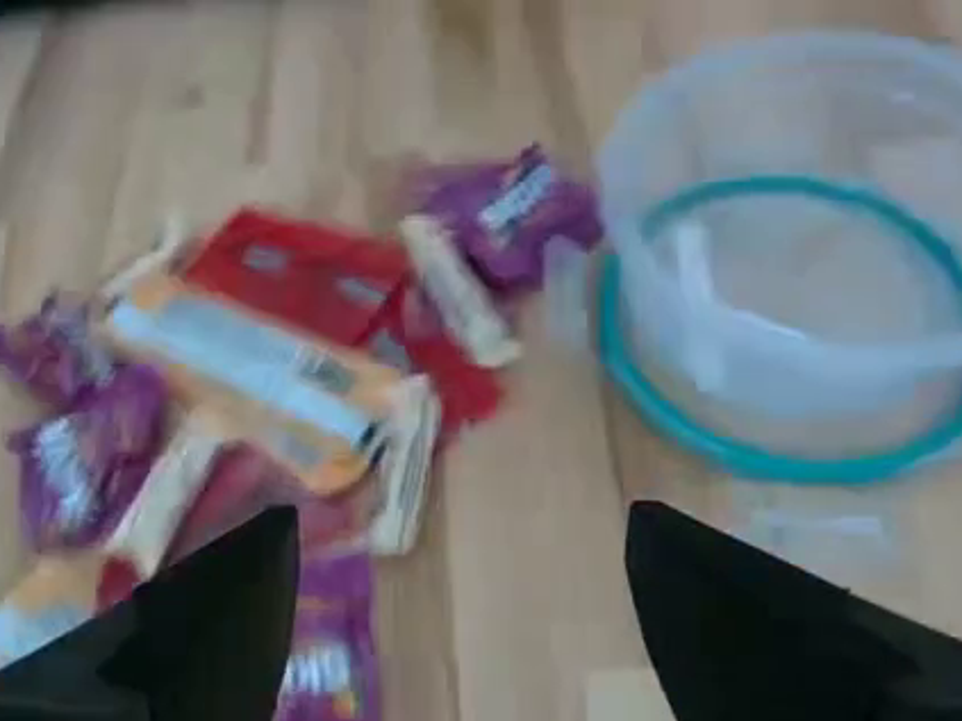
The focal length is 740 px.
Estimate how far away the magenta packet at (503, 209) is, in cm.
37.3
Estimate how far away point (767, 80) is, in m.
0.393
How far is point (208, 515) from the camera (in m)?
0.304
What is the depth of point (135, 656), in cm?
6.2
